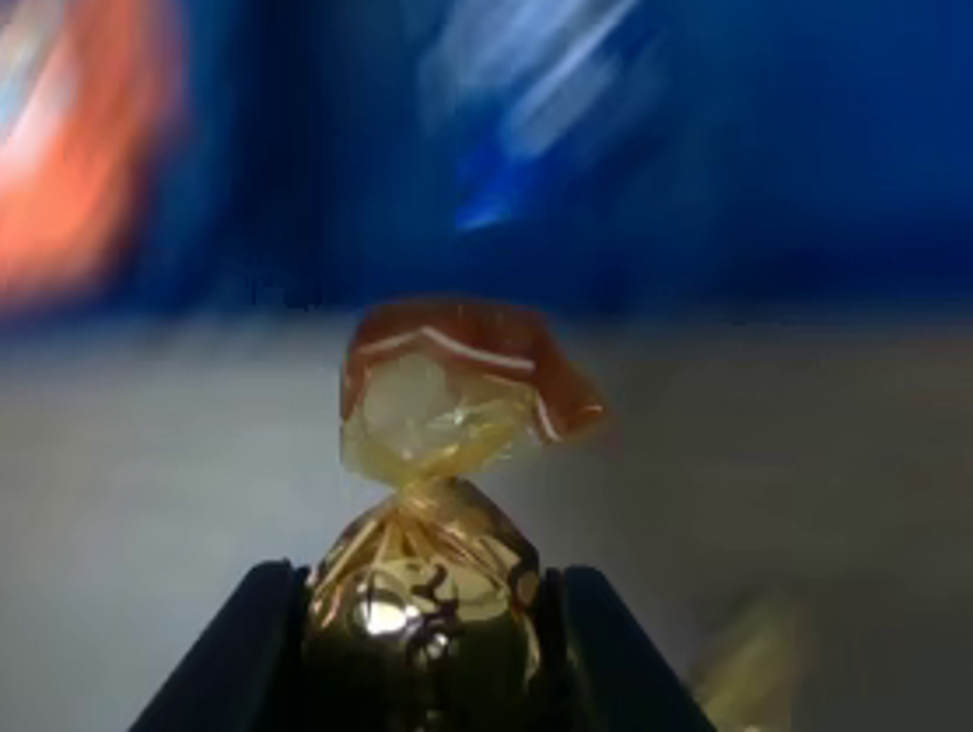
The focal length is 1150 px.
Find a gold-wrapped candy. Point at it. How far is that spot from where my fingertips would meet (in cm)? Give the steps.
Where the fingertips would meet: at (452, 570), depth: about 9.9 cm
Gold-wrapped candy: at (467, 394), depth: about 9.1 cm
Ahead = object depth - fingertip depth = 9.1 - 9.9 = -0.8 cm
Right of the fingertips: about 0.1 cm
Down from the fingertips: about -1.6 cm
Distance = sqrt(ahead^2 + right^2 + down^2) = sqrt((-0.8)^2 + 0.1^2 + (-1.6)^2) = 1.8 cm
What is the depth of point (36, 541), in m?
0.29
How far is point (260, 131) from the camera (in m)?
0.26
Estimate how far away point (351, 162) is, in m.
0.30
